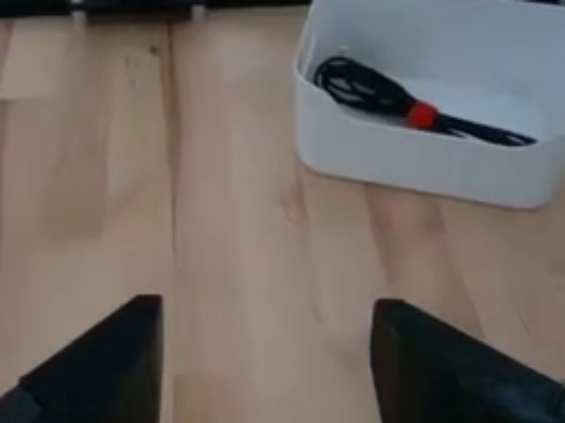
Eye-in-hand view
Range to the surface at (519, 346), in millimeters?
Around 441mm

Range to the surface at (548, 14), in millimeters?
Around 538mm

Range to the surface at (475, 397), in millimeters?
Around 76mm

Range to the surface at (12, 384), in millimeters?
Around 398mm

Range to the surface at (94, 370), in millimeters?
Around 77mm

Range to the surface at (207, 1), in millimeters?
Around 643mm

